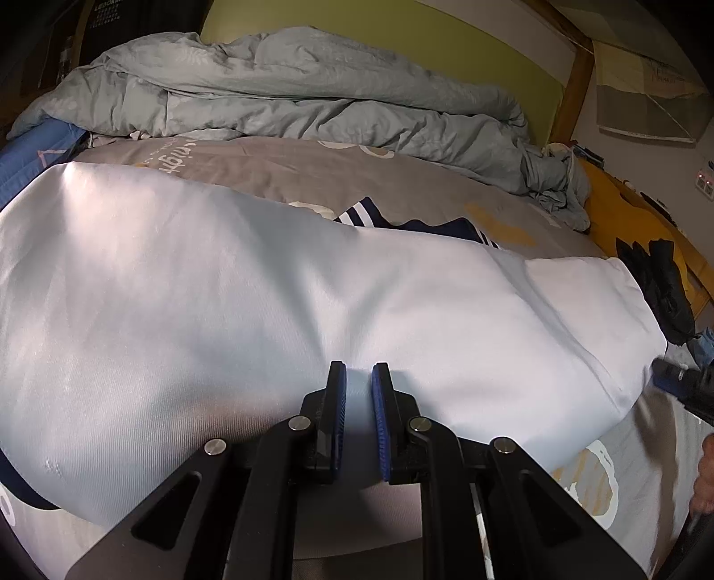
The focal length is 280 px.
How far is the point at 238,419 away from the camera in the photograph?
0.074 m

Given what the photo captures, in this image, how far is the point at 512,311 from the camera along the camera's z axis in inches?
5.10

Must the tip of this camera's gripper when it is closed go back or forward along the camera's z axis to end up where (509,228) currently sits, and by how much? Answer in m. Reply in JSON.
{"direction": "forward", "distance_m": 0.253}

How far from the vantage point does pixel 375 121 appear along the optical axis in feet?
1.482

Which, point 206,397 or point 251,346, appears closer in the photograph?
point 206,397

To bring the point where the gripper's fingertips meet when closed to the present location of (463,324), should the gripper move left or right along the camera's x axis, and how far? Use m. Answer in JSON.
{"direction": "right", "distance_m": 0.052}

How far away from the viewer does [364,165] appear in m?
0.415

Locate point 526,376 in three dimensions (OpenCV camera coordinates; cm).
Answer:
(7.8, 3.4, 10.5)

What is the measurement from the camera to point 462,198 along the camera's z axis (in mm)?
415

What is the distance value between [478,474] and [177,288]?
0.374 ft

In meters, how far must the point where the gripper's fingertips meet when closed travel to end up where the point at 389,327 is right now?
0.028

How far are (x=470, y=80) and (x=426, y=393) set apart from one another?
1.098m

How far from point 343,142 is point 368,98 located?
12.1 cm

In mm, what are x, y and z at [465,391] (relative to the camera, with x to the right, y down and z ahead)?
(47, 39, 107)

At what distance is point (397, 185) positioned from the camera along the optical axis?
376mm

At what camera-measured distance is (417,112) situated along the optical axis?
47.6 cm

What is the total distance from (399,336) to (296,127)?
1.556 feet

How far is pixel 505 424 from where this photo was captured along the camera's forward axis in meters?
0.093

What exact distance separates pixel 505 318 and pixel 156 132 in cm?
65.9

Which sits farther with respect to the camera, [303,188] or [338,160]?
[338,160]

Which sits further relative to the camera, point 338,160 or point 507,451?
point 338,160

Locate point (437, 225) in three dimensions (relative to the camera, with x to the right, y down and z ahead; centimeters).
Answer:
(8.9, -8.2, 28.3)

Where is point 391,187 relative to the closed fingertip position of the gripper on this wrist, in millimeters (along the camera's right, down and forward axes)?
(50, -197, 235)

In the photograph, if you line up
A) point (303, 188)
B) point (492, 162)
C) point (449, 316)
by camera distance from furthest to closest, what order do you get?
point (492, 162), point (303, 188), point (449, 316)

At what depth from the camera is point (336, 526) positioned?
0.215 ft

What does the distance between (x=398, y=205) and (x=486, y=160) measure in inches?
15.69

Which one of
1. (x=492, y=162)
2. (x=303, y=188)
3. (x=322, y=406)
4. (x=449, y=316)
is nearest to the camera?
(x=322, y=406)
